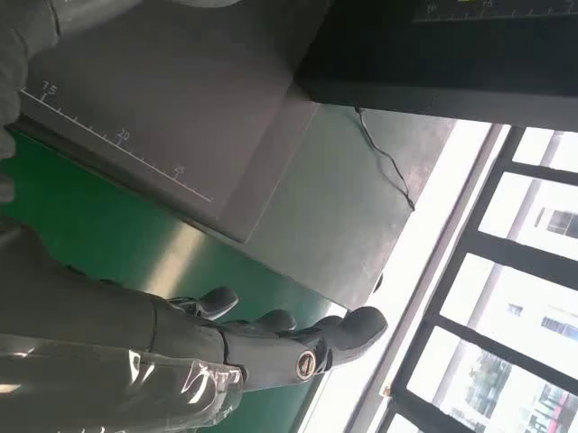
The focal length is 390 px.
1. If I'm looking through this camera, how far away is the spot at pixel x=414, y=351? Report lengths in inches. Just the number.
107
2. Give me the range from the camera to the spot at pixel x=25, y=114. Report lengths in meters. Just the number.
0.21
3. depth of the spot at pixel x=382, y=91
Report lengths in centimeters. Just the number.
29
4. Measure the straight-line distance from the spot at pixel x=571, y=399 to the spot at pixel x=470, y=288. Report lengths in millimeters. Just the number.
824
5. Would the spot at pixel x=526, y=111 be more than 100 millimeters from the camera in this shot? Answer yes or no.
Yes
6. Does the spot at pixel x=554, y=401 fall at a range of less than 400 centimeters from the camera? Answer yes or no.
Yes
